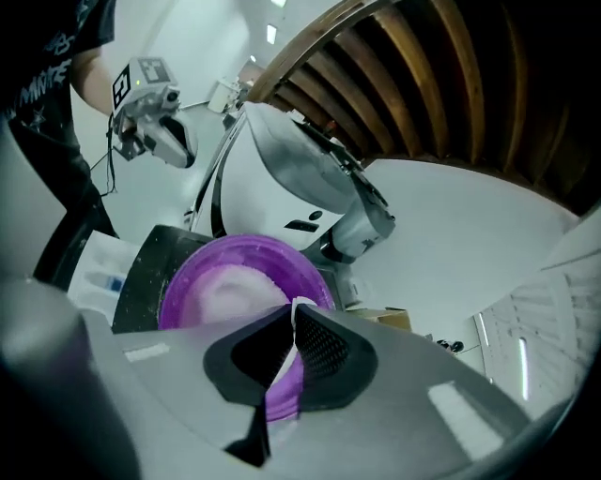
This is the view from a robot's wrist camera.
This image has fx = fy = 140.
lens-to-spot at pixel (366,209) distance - 81 cm
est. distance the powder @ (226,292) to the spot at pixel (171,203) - 142 cm
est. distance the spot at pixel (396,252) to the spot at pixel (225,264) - 127 cm
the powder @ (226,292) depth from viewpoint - 15 cm
